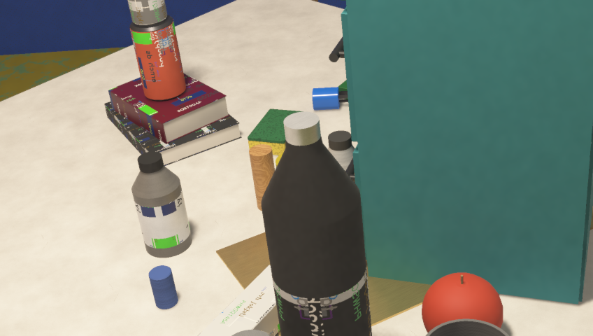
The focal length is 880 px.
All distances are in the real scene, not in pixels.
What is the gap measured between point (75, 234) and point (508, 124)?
2.001 feet

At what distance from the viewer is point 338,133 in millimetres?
1137

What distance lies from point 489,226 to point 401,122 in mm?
150

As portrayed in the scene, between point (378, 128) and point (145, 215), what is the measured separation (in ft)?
1.096

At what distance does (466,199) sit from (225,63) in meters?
0.773

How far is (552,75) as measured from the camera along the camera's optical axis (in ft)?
2.718

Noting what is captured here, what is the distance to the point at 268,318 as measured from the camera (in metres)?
0.947

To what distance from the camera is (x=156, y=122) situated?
1312mm

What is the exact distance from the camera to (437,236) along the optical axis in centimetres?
97.3

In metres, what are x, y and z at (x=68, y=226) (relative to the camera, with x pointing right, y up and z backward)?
(-0.311, -0.080, -1.202)

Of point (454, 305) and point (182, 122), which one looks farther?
point (182, 122)

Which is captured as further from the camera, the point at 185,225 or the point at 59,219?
the point at 59,219

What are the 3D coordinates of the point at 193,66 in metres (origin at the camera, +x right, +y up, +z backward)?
(-0.189, 0.185, -1.607)

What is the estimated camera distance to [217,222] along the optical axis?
117.2cm

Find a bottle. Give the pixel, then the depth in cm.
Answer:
(161,208), 107.8 cm

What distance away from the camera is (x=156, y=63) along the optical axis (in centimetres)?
132.1

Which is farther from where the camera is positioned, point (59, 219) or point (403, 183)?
point (59, 219)

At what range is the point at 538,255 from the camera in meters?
0.941

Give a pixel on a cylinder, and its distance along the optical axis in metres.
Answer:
[163, 287], 1.011 metres
